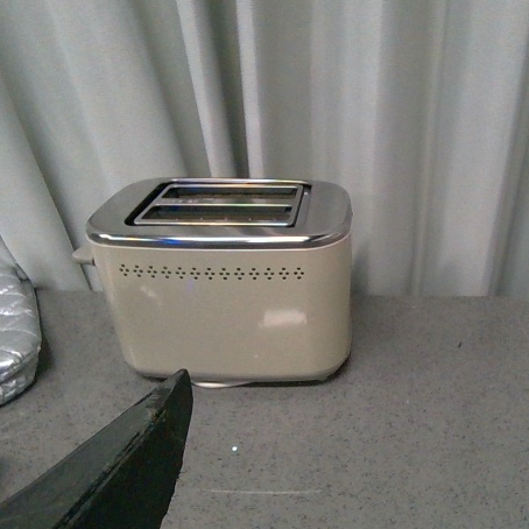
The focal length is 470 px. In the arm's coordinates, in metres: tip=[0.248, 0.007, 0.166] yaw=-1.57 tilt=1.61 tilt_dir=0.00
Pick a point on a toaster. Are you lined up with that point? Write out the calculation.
Toaster: at (224, 286)
Spot straight below the gripper: below the picture
Error right in the picture: about -0.113 m
Error up in the picture: about 0.293 m
Picture right, in the arm's axes = (cos(yaw), sin(yaw)) = (cos(-1.57), sin(-1.57)) = (0.001, -1.000)
Picture up, in the arm's axes = (-sin(yaw), cos(yaw)) = (1.000, 0.001)
Move = error right * picture right + error up * picture up = -0.113 * (0.001, -1.000) + 0.293 * (1.000, 0.001) = (0.293, 0.113) m
Target = tip + move = (0.248, 0.007) + (0.293, 0.113) = (0.541, 0.120) m
Length of the move = sqrt(0.293^2 + 0.113^2) = 0.314 m
Lined up (within 0.02 m)? 0.314 >= 0.02, so no
